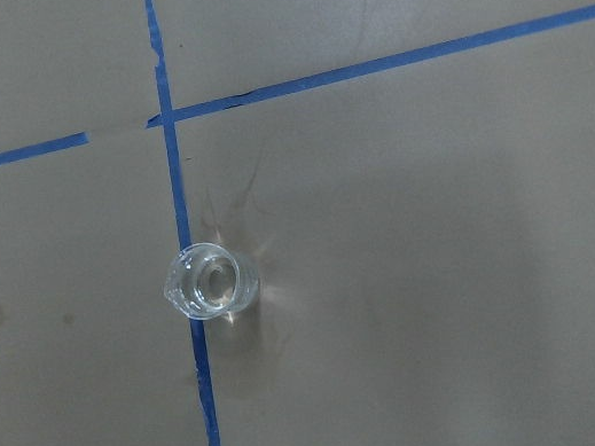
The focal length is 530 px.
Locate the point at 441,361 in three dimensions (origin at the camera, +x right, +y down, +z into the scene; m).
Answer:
(0.101, 0.097, 0.371)

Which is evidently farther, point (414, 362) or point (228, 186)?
point (228, 186)

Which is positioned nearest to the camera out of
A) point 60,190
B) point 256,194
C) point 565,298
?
point 565,298

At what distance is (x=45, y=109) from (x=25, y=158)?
0.044m

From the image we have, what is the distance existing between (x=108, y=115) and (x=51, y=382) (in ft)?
0.711

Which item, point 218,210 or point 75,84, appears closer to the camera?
point 218,210

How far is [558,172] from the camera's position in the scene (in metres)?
0.370

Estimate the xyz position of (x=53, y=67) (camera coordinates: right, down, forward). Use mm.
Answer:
(-207, -133, 454)

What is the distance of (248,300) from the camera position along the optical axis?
400mm

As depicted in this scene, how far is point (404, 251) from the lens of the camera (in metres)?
0.383

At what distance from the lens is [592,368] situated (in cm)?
35.2

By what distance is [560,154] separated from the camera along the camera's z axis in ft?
1.216

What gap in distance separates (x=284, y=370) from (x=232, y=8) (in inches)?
11.37

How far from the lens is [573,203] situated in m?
0.366

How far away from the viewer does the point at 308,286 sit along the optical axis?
39.4 centimetres

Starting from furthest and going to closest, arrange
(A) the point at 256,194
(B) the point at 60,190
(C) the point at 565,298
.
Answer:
(B) the point at 60,190 > (A) the point at 256,194 > (C) the point at 565,298

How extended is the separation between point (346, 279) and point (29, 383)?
263 mm

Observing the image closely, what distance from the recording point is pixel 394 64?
400 mm

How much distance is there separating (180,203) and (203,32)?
14.1 centimetres

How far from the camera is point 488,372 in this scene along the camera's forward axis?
0.364m

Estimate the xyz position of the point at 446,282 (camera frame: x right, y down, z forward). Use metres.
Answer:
(0.106, 0.043, 0.376)

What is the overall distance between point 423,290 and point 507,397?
9.0cm

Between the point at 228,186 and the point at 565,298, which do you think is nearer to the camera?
the point at 565,298
